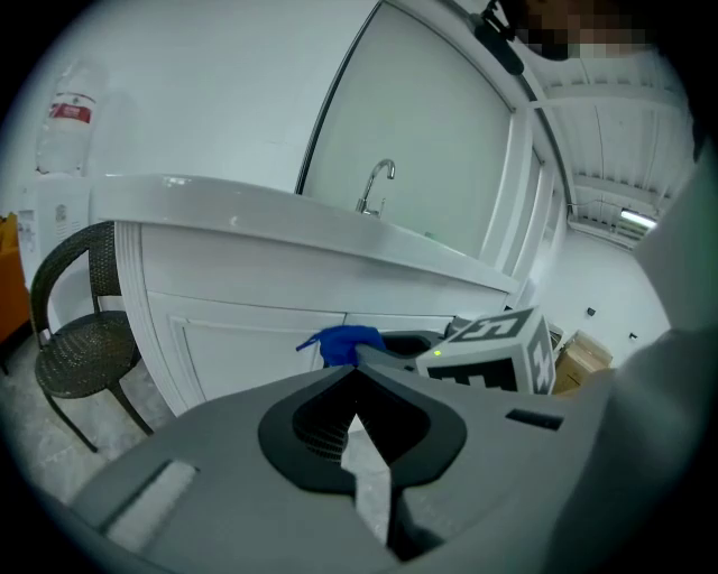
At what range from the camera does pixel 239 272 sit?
7.03 inches

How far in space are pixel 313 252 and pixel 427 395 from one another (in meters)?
0.187

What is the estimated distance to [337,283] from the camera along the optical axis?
234mm

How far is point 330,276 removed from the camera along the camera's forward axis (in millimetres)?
226

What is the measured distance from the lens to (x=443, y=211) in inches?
40.57

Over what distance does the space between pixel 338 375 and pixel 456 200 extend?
134.5 cm

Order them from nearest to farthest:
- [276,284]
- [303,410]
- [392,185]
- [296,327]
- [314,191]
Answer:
[303,410], [276,284], [296,327], [314,191], [392,185]

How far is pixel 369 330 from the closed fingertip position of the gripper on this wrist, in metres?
0.116

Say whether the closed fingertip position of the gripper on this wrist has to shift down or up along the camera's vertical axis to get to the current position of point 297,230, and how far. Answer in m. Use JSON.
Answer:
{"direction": "up", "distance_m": 0.107}

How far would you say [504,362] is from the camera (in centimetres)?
6.5

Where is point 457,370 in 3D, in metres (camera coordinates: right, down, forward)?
(0.057, 0.050, 0.083)

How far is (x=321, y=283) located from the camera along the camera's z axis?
225 millimetres

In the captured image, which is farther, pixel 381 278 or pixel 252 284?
pixel 381 278

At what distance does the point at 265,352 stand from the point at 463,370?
0.880 feet

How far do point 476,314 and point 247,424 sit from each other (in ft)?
1.848

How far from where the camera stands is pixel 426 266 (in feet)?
0.826

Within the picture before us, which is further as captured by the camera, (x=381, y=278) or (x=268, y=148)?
(x=268, y=148)

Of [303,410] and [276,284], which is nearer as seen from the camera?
[303,410]

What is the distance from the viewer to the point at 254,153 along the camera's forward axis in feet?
1.516

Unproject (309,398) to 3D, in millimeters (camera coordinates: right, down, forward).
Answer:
(-23, 53, 68)

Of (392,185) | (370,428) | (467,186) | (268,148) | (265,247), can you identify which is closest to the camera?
(370,428)

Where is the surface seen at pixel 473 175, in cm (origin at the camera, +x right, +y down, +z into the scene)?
(88.3, -83.5, 101.5)

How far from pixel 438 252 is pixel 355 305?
155mm

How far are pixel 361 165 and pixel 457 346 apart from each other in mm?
923

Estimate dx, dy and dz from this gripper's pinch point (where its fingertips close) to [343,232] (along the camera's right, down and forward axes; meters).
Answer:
(-0.024, -0.110, 0.070)

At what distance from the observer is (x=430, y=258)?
0.813 feet

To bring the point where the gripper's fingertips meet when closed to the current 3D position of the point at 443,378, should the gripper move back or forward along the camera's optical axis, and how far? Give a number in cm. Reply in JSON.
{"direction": "back", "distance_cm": 2.0}
